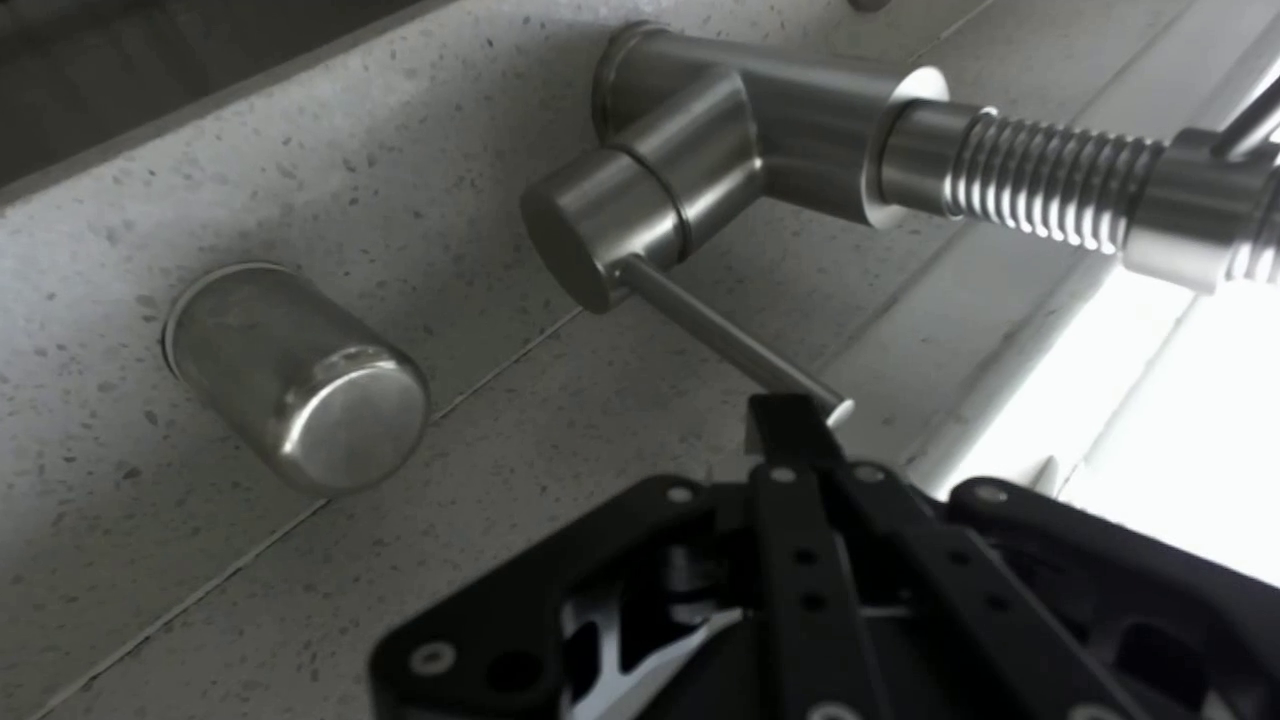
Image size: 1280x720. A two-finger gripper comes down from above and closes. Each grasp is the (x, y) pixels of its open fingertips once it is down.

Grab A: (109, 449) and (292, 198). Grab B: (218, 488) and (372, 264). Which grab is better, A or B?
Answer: B

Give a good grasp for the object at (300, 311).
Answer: [[202, 464], [394, 297]]

